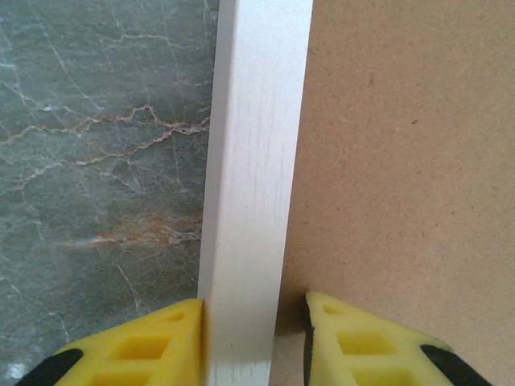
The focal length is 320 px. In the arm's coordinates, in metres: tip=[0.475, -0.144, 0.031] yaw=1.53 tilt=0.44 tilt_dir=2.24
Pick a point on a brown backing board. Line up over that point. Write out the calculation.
Brown backing board: at (402, 161)
Going straight down, the gripper lands at: (257, 310)
Gap right in the picture ~ 0.059 m
Gap up in the picture ~ 0.040 m
Picture right, in the arm's axes = (cos(yaw), sin(yaw)) = (cos(1.53), sin(1.53)) = (0.041, 0.999)
Picture up, in the arm's axes = (-sin(yaw), cos(yaw)) = (-0.999, 0.041)
Move = gap right * picture right + gap up * picture up = 0.059 * (0.041, 0.999) + 0.040 * (-0.999, 0.041) = (-0.038, 0.061) m
Goal = tip + move = (0.475, -0.144) + (-0.038, 0.061) = (0.437, -0.083) m
Distance to move = sqrt((-0.038)**2 + 0.061**2) = 0.072 m
Lined up already (within 0.02 m)? 0.072 >= 0.02, so no
